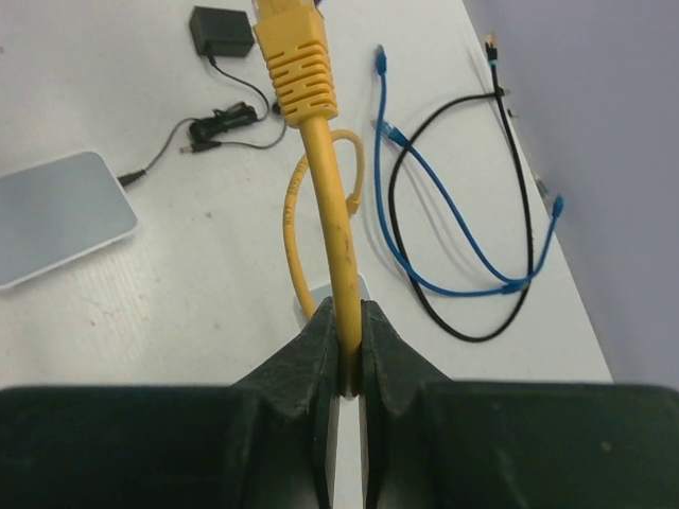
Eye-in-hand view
The depth of point (122, 73) is 38.4 centimetres.
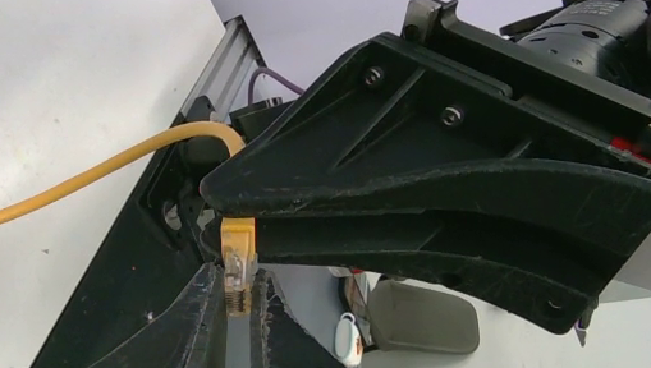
The depth of point (207, 366) is 8.5 centimetres.
